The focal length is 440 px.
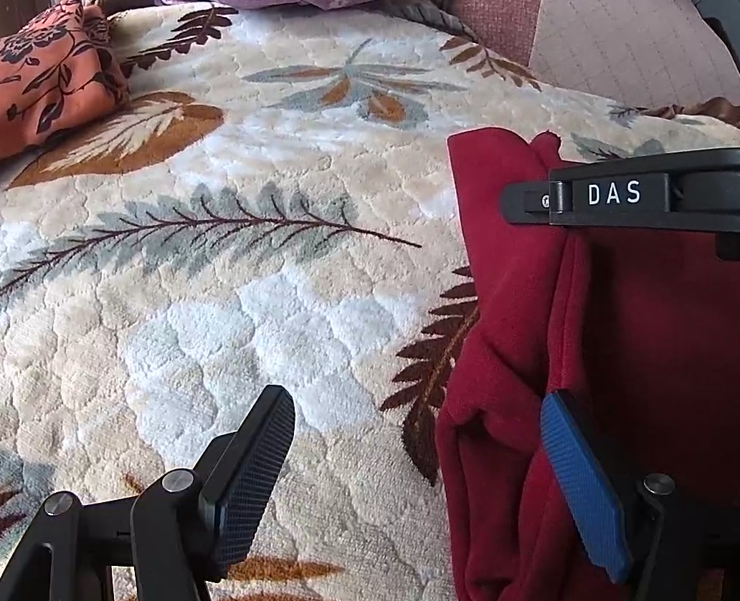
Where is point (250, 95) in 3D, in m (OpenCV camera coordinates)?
(-0.098, -0.160, 0.314)

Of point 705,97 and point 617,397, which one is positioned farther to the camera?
point 705,97

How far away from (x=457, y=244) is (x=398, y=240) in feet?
0.107

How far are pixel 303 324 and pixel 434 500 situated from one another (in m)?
0.093

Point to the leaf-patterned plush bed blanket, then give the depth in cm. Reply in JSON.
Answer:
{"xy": [221, 279], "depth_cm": 20.4}

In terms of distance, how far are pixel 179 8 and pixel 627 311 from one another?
1.639 ft

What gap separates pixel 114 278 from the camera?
19.7 centimetres

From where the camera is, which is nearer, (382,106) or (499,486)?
(499,486)

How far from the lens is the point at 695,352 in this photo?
0.120 m

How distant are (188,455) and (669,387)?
0.566 ft

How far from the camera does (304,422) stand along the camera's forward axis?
0.166 metres

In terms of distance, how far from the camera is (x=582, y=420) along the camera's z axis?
9.3 cm

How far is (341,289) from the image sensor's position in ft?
0.681

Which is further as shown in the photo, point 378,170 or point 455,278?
point 378,170

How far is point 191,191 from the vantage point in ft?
0.788

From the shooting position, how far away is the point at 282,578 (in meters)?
0.127

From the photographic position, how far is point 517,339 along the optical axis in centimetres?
14.0

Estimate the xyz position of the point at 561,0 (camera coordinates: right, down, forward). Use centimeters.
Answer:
(20.3, -33.4, 37.2)
